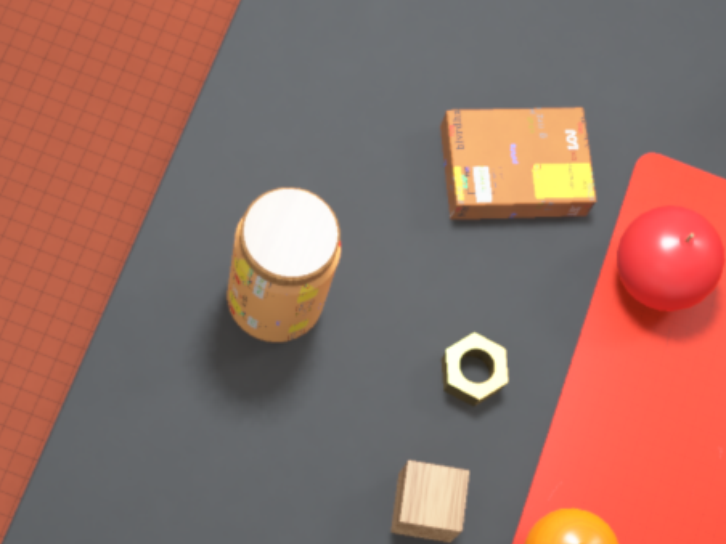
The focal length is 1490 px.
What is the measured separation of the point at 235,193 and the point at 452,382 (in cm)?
19.6

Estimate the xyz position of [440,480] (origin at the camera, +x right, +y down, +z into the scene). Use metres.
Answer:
(0.048, 0.129, 0.916)

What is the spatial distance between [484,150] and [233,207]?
0.571 ft

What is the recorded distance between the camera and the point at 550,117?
1.028 m

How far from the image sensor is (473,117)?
3.346 ft

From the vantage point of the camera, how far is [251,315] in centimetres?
93.3

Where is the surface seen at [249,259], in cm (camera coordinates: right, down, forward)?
(-6.6, -0.7, 86.6)

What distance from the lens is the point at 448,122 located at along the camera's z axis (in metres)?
1.017

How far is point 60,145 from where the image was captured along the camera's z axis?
6.439 ft

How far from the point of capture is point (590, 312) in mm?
1008

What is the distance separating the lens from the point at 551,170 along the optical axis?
1.014 metres

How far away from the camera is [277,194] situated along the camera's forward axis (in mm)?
880

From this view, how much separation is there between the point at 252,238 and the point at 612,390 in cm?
27.9

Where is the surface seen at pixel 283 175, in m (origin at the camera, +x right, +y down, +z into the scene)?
(-0.054, -0.066, 1.015)

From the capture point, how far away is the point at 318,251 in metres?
0.871
